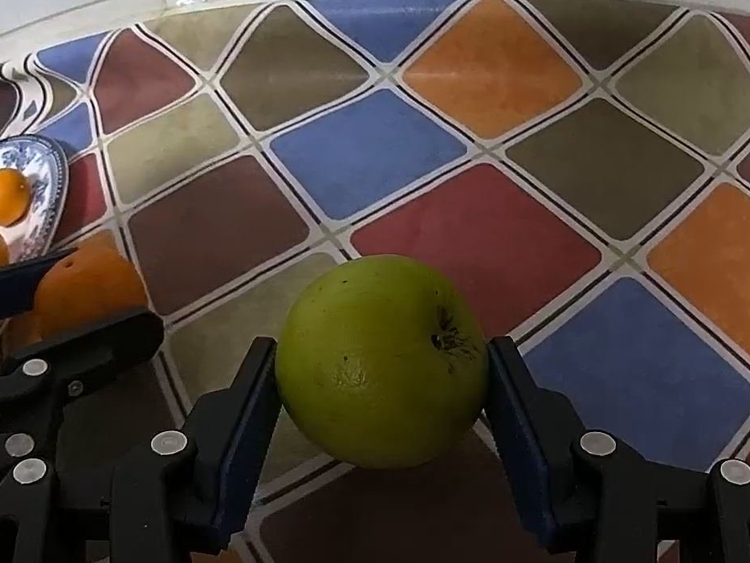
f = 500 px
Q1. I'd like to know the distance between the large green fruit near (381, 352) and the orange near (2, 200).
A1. Best guess: 23.4 cm.

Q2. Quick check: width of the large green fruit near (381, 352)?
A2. 4.4 cm

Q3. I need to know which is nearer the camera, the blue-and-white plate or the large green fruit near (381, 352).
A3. The large green fruit sits closer.

